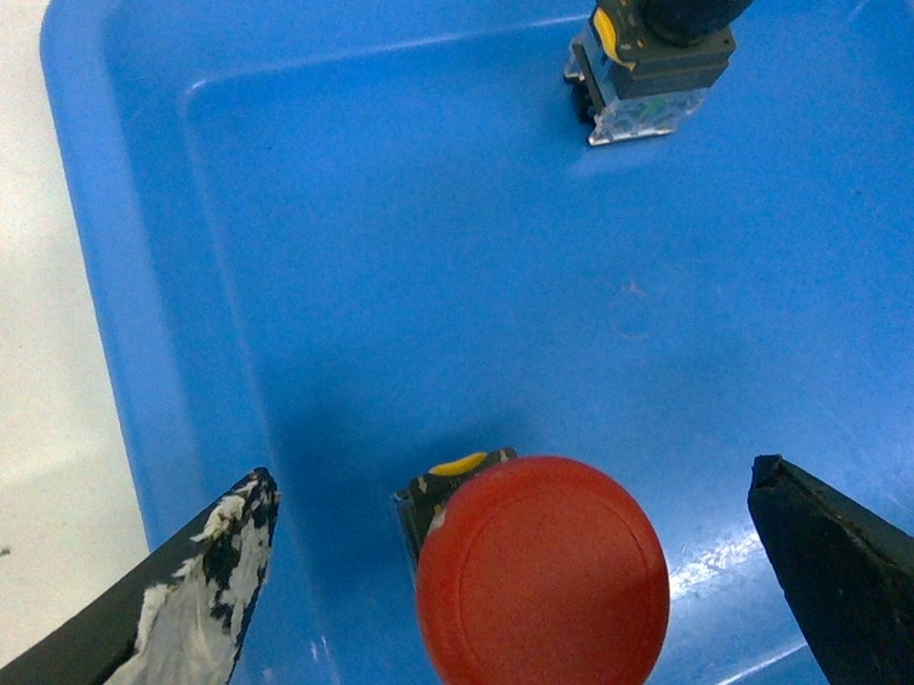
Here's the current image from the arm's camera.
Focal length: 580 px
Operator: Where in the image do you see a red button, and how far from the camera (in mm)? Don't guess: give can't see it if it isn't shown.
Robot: x=543, y=572, 84 mm
